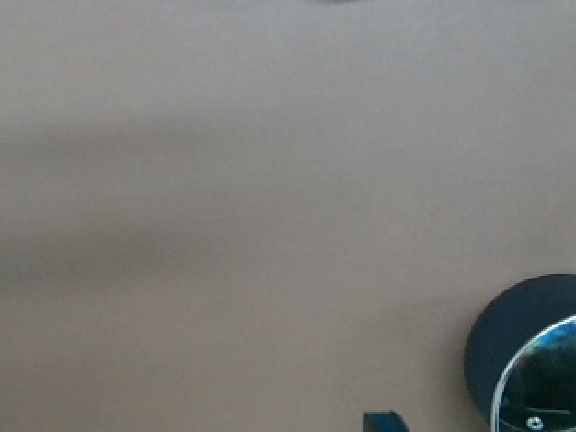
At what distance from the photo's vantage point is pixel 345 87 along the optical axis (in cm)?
59.1

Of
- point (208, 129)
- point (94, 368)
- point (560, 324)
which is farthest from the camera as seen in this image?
point (94, 368)

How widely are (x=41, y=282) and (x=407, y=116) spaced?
34.7cm

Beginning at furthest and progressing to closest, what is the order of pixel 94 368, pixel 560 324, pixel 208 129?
pixel 94 368
pixel 208 129
pixel 560 324

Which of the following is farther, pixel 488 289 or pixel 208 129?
pixel 488 289

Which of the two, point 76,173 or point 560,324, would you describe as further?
point 76,173

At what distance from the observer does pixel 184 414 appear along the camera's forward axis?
2.162ft

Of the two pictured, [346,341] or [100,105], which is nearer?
[100,105]

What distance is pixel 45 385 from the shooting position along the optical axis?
641 millimetres

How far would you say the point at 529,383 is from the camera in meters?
0.566

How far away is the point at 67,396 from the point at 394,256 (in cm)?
32.1

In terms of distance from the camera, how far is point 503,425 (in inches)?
22.61

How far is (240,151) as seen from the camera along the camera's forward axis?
0.598 meters

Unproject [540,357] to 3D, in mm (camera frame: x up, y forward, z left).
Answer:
(-104, 561, -185)

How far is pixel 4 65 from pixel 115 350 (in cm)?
26.9

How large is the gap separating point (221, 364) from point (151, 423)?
0.088 m

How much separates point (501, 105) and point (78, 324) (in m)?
0.409

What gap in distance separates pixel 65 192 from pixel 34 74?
0.103 meters

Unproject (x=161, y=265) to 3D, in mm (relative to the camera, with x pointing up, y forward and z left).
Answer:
(-43, 620, 112)

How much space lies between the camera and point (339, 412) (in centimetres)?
66.9

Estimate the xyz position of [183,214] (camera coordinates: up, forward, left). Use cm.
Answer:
(0.2, 60.9, 9.1)

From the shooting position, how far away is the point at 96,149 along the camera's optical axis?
58.8cm

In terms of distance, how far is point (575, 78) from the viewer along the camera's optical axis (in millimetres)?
605
